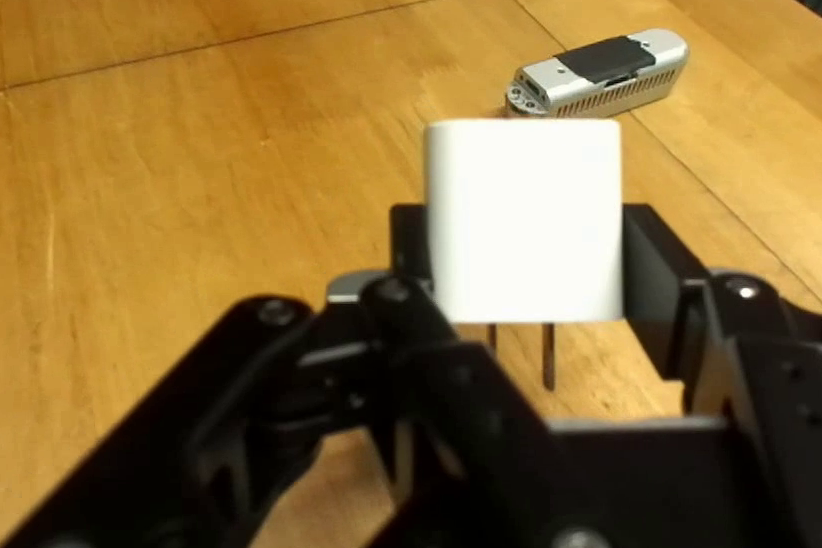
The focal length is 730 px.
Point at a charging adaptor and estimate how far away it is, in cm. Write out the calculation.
Pixel: (524, 221)
Edges: (427, 254), (620, 254)
Span in the image = 620 - 427 = 193 px
Real span ≈ 4.0 cm
Distance from the camera = focal length × real span / span in the image = 730 × 4.0 / 193 = 15.1 cm
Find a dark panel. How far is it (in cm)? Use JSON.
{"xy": [602, 72], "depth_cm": 29.9}
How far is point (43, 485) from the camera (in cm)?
19.6
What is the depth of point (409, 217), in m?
0.159
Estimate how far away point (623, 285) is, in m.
0.154
